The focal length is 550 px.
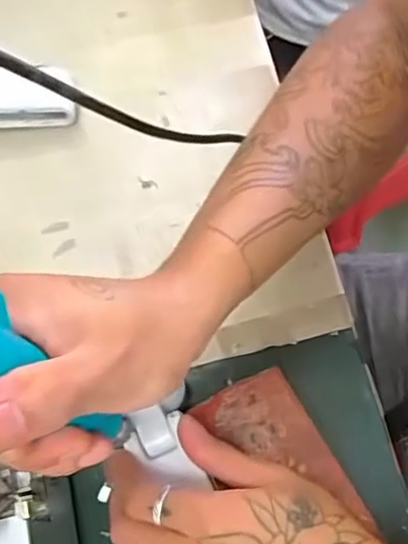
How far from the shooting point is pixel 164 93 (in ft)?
1.690

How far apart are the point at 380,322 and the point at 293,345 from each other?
19.2 centimetres

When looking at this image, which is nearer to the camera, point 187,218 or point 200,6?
point 187,218

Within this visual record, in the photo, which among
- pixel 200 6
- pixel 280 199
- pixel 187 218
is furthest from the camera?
pixel 200 6

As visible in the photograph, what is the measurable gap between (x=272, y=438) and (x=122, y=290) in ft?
0.490

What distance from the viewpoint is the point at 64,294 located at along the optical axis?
0.231m

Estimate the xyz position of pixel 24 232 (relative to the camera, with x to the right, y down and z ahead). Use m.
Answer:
(-0.135, -0.024, 0.475)

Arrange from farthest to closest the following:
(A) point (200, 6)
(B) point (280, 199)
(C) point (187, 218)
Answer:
1. (A) point (200, 6)
2. (C) point (187, 218)
3. (B) point (280, 199)

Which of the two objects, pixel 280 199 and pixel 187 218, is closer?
pixel 280 199

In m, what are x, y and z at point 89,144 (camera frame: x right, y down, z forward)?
(-0.089, -0.097, 0.506)

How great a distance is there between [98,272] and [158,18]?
24.7 cm

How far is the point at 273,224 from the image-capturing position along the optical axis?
30.8cm

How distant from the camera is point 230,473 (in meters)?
0.291

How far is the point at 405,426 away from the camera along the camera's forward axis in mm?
520

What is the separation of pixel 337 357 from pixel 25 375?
26.2 centimetres

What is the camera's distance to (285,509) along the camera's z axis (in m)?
0.257

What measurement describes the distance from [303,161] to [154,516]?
20.8 centimetres

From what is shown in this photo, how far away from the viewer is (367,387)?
38.5 centimetres

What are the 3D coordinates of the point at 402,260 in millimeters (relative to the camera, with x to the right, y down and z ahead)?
(211, -10, 574)

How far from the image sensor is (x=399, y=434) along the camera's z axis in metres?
0.521

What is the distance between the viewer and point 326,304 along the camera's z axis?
413 mm

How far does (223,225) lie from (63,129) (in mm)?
263
